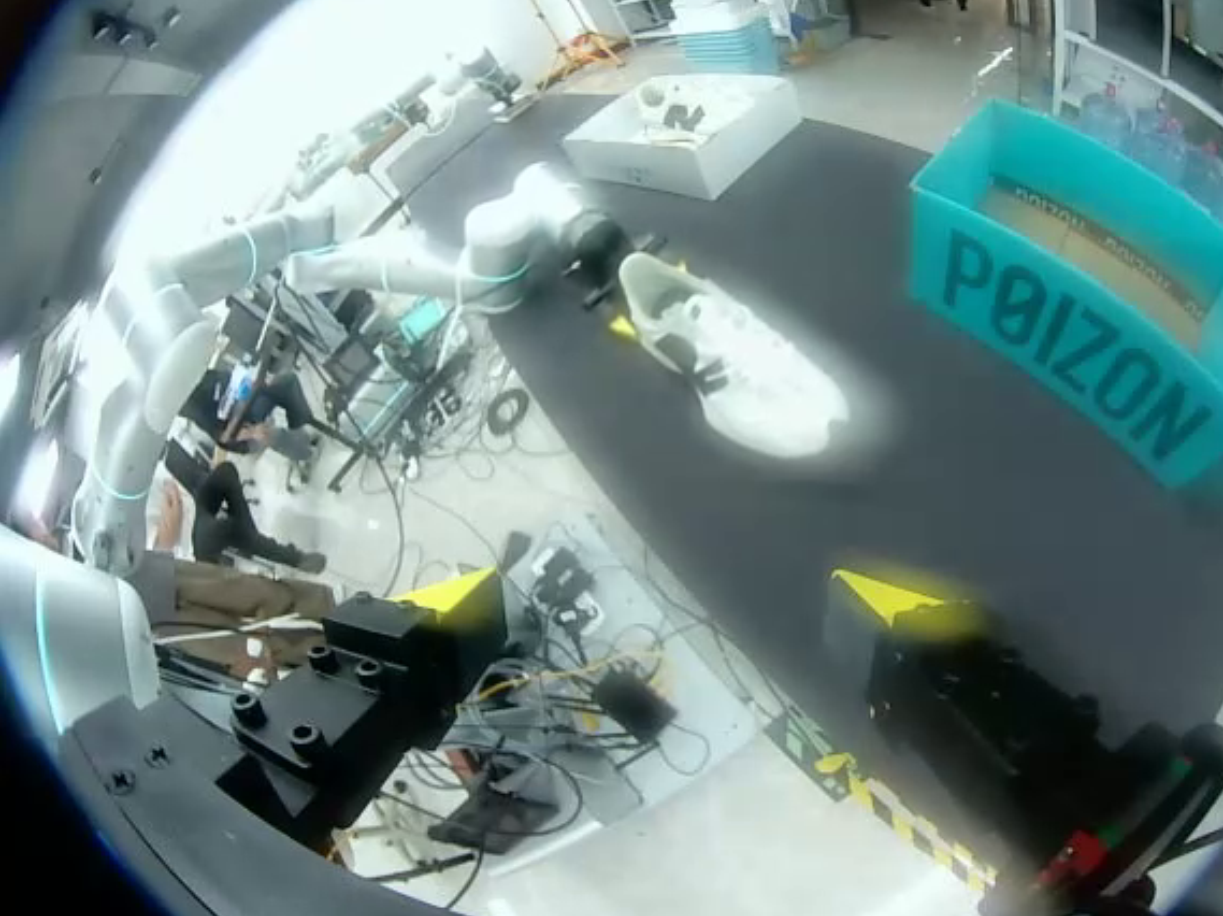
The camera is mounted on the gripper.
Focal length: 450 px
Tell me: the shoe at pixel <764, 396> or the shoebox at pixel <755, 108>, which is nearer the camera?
the shoe

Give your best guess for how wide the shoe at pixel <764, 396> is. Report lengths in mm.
97 millimetres

